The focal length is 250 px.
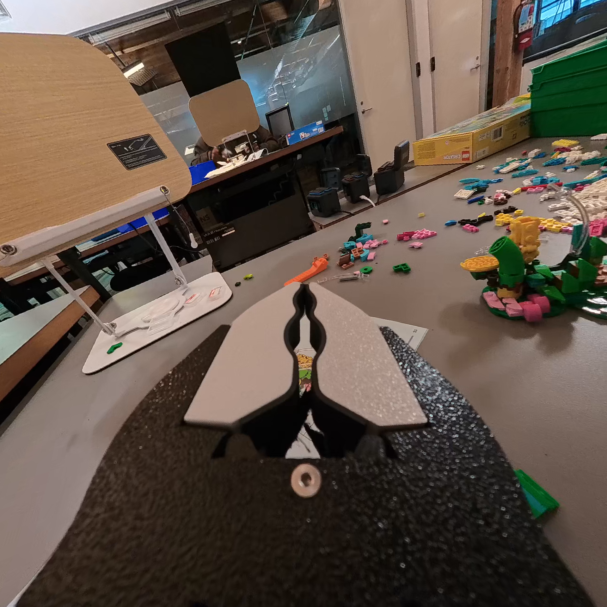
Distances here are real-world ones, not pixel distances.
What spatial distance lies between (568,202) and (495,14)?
5692 millimetres

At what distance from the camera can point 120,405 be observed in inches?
10.48

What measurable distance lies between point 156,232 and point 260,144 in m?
1.742

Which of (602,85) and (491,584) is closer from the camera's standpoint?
(491,584)

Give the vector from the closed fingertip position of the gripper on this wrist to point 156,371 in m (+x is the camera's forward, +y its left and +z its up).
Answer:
(0.153, 0.171, -0.088)

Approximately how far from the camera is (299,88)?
3.396 meters

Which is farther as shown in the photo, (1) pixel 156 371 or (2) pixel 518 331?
(1) pixel 156 371

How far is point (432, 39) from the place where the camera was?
3503 millimetres

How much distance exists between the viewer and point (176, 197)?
1.335ft

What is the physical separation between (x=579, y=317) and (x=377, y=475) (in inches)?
8.83

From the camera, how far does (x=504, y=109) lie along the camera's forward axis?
0.625m

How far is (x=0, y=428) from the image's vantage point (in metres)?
0.302

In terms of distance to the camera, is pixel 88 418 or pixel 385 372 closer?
pixel 385 372

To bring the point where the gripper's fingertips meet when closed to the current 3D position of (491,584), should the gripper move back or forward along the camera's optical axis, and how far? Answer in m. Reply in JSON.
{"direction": "back", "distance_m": 0.105}

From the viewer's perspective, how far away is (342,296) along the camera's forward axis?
300 millimetres

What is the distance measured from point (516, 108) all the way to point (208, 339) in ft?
2.838

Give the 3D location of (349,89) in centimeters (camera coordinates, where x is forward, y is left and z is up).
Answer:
(353.3, -63.8, 297.1)

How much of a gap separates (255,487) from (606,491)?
0.159 m

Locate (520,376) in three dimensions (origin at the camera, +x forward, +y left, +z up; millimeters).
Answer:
(161, -137, -46)

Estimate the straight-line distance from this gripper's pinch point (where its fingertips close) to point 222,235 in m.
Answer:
0.512

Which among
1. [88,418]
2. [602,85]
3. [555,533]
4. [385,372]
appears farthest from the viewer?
[602,85]

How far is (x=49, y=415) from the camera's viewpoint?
0.957 feet

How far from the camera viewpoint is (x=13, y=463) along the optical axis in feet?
0.804

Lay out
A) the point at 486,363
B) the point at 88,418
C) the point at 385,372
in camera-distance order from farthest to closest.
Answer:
the point at 88,418
the point at 486,363
the point at 385,372

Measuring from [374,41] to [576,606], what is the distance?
488.2 cm

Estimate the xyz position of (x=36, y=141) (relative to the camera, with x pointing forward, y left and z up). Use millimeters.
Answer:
(305, 319, 194)

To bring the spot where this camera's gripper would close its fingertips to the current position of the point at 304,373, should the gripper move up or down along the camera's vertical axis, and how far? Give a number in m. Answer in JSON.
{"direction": "down", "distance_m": 0.070}
